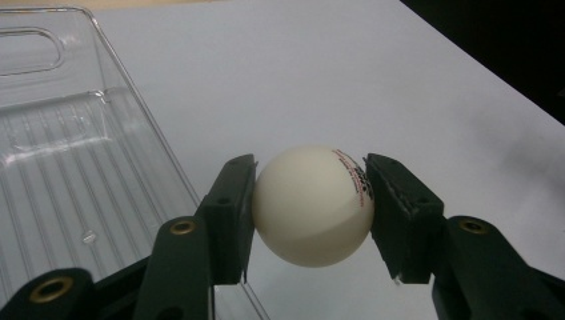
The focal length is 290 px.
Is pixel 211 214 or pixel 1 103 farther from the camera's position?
pixel 1 103

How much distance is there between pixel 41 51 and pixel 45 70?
2.31 inches

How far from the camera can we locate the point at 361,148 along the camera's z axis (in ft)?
0.985

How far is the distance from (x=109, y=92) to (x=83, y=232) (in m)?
0.125

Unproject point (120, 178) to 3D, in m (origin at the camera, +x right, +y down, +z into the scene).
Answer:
(-0.117, 0.013, 0.208)

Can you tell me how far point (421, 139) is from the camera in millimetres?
338

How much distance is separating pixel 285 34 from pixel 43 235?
1.089ft

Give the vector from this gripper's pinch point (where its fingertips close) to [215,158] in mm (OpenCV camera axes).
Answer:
(-66, -9, 128)

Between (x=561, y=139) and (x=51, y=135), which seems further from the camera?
(x=561, y=139)

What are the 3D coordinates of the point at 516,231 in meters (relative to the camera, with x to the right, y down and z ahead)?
(0.241, 0.073, 0.296)

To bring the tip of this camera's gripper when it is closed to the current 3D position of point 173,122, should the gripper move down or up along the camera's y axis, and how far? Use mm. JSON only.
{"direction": "up", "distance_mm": 41}

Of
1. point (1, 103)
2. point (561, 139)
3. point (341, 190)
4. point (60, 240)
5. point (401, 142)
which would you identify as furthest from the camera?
point (561, 139)

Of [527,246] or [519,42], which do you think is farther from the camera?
[519,42]

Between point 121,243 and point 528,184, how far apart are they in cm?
43.3

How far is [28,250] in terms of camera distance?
16.9cm

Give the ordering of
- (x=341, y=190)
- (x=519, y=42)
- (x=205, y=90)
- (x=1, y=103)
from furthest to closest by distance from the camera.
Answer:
(x=519, y=42) > (x=205, y=90) > (x=1, y=103) > (x=341, y=190)

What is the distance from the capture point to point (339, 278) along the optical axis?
21.4 cm

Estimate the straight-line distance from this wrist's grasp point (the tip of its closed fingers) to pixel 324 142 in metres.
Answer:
0.181

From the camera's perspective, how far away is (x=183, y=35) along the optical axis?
0.319m

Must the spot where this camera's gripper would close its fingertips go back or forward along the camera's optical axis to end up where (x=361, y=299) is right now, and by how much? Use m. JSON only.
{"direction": "forward", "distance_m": 0.097}

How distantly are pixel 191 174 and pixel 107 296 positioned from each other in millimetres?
170

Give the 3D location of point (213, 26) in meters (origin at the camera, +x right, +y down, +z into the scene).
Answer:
(-0.083, -0.161, 0.345)

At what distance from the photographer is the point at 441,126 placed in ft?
1.202

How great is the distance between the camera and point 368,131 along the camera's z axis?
318 millimetres

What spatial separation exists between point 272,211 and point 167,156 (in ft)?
0.556

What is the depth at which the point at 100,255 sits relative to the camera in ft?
0.583

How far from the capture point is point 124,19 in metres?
0.306
